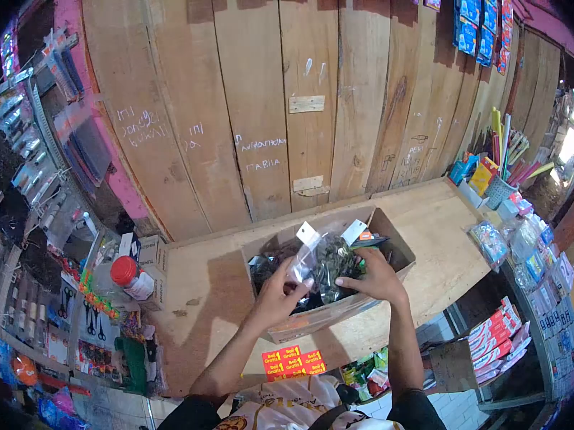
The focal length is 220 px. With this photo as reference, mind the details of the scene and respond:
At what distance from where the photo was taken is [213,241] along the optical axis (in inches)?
34.34

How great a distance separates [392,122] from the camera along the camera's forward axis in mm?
761

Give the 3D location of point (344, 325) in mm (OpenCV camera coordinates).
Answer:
(184, 353, 624)

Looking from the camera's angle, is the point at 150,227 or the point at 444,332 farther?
the point at 444,332

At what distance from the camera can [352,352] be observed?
1.866ft

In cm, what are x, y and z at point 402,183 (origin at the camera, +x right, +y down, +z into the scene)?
(60.9, -16.8, 104.1)

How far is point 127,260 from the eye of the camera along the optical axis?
1.633 feet

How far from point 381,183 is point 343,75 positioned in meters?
0.579

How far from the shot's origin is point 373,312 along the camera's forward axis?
2.108ft

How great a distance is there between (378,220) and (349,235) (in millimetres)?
117

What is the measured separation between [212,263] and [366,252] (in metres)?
0.584

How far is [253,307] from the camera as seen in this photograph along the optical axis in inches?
14.06

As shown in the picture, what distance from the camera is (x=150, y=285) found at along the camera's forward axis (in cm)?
57.8

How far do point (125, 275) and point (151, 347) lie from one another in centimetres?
27.5

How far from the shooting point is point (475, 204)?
2.967 feet

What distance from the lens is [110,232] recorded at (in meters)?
0.732

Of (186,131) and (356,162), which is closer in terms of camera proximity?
(186,131)

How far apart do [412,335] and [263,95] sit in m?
0.739

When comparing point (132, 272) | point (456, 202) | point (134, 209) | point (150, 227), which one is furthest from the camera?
point (456, 202)

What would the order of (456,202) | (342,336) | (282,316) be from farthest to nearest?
(456,202)
(342,336)
(282,316)

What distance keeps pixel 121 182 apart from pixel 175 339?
1.858 feet

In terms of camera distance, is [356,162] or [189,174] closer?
[189,174]

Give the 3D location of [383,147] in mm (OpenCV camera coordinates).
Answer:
(409, -289, 842)
